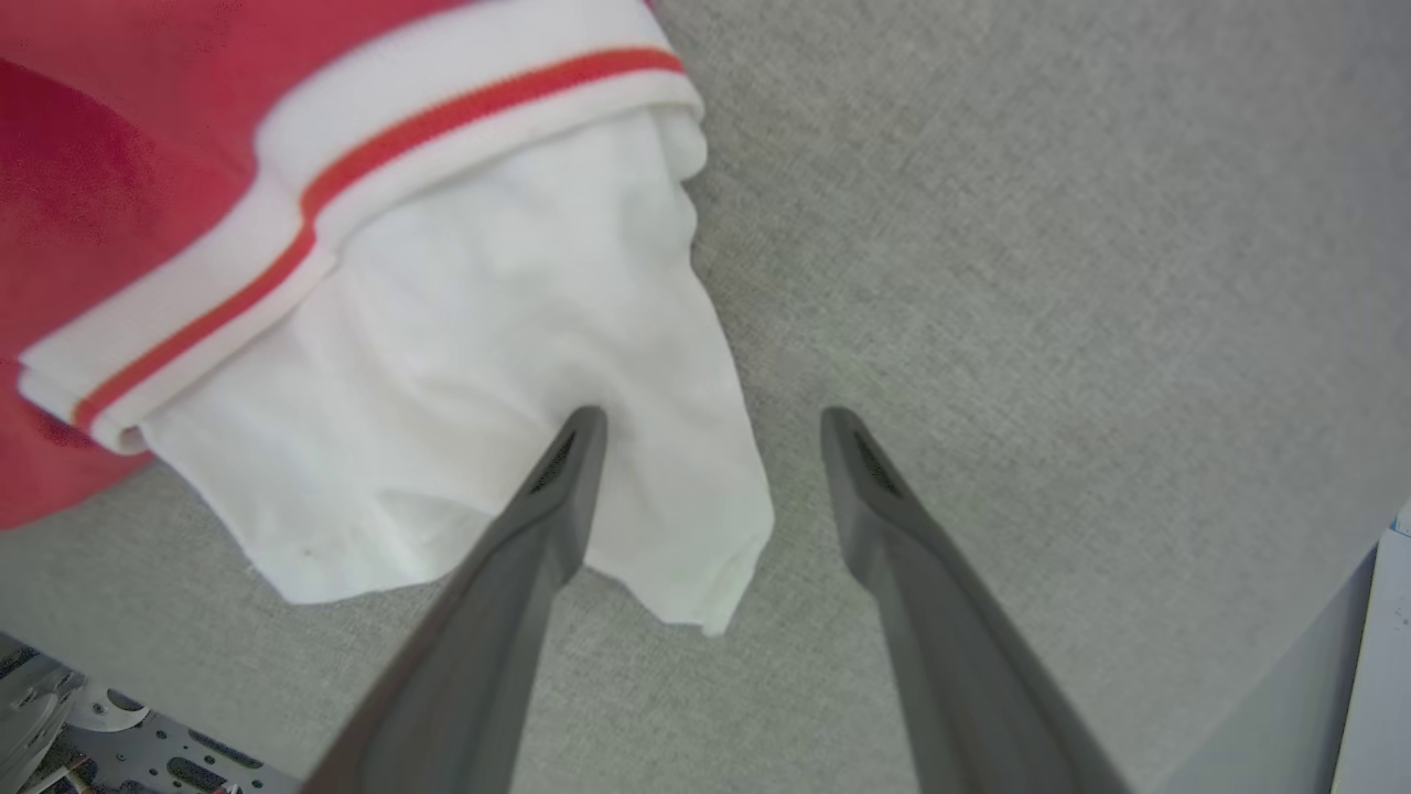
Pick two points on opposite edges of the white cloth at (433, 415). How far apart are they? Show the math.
True size ≈ 12.3 cm
Edge pixels: (171, 464), (732, 361)
Size in the image = √((732 - 171)² + (464 - 361)²) = 570 px
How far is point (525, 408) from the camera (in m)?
0.113
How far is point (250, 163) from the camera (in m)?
0.101
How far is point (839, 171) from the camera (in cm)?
11.7
